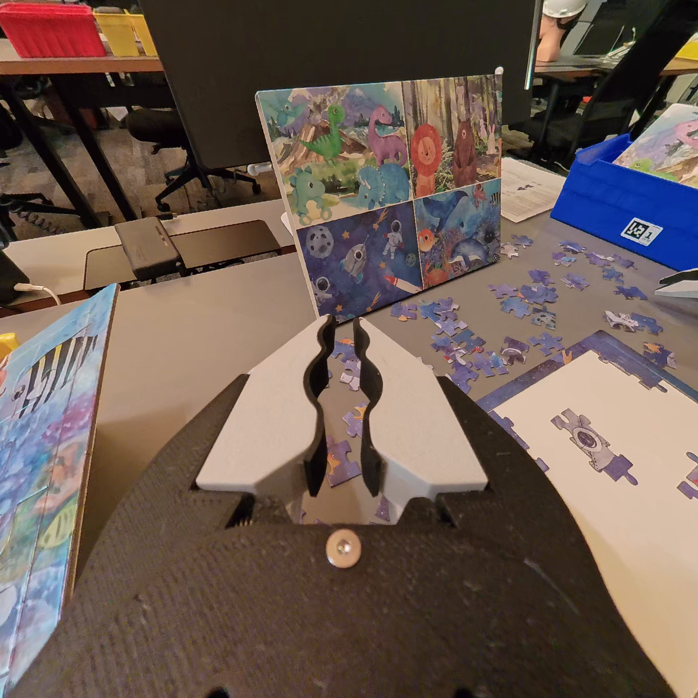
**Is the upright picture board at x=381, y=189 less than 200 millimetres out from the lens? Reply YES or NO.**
NO

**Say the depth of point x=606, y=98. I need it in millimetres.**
1598

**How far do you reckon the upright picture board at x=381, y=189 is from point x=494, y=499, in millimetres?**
333

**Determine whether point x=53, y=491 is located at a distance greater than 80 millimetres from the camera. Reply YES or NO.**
YES

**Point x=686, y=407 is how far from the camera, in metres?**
0.293

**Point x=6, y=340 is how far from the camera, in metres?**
0.183

